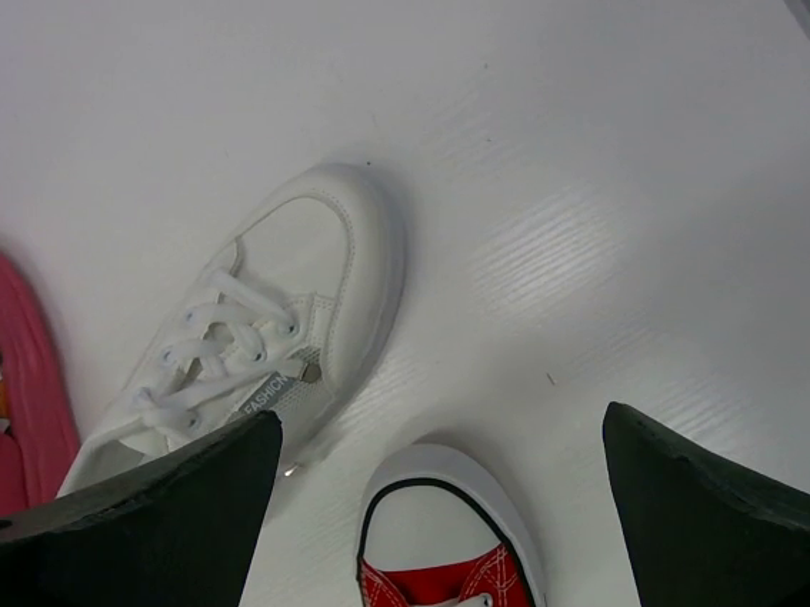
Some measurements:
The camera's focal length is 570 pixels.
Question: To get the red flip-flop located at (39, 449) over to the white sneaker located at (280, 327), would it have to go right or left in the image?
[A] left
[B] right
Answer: B

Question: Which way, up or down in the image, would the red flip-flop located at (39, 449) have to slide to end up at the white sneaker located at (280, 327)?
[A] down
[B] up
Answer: B

